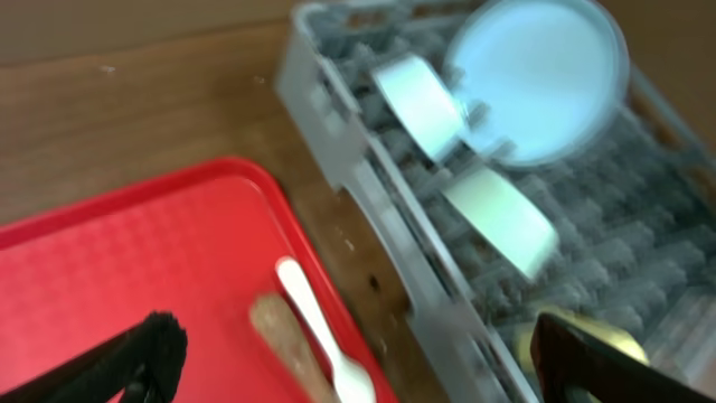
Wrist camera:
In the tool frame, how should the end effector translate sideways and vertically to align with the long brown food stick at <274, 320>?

0.069 m left, 0.148 m down.

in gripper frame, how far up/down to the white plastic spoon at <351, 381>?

0.208 m down.

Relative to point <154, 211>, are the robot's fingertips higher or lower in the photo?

Lower.

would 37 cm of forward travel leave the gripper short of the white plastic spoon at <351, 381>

No.

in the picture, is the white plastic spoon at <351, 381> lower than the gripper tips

Yes.

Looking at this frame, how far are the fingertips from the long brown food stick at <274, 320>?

0.227 m.

